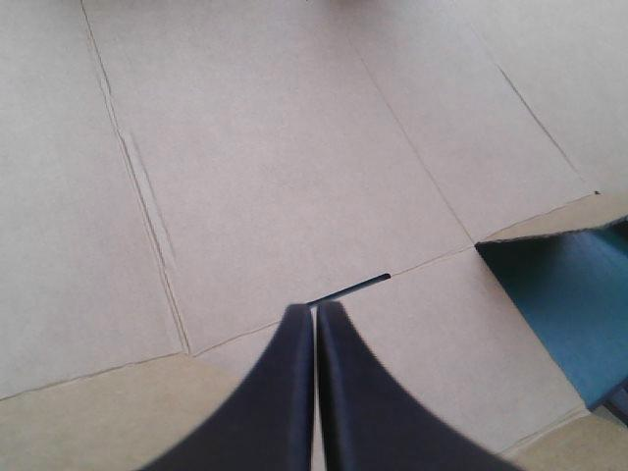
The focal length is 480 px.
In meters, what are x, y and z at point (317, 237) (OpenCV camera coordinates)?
(0.004, 0.016, 0.301)

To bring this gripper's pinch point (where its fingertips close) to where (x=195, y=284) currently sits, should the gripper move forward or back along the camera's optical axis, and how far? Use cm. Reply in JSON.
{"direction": "forward", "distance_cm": 15.2}

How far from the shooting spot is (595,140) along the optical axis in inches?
15.54

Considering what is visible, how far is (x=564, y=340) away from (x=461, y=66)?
0.787ft

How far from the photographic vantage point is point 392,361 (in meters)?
0.266

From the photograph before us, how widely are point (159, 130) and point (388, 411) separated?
11.41 inches

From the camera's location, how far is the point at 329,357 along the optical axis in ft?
0.294

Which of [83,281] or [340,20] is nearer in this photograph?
[83,281]

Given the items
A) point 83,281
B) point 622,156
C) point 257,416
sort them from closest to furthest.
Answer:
1. point 257,416
2. point 83,281
3. point 622,156

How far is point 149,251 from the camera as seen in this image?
278 millimetres

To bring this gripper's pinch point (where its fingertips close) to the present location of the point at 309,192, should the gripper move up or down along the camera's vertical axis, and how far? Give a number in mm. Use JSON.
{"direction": "up", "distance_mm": 44}

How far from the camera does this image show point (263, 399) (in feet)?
0.250

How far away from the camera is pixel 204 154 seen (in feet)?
1.054

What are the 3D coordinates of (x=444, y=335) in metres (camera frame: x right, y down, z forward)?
(0.077, 0.071, 0.280)

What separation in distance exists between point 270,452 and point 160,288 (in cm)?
22.0

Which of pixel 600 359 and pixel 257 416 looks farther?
pixel 600 359

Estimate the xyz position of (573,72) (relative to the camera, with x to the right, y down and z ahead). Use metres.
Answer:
(0.237, -0.126, 0.443)

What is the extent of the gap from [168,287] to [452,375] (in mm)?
163

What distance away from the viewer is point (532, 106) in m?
0.406

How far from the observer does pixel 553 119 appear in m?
0.401

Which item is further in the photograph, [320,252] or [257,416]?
[320,252]

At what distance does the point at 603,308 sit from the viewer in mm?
309

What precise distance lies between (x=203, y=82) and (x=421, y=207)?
181 millimetres

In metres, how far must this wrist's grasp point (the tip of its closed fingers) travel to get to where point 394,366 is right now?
0.161

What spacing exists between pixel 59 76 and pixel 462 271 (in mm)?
300

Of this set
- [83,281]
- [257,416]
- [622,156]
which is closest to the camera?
[257,416]

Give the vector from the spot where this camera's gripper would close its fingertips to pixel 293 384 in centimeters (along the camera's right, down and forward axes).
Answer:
(-0.4, -0.3, -3.9)
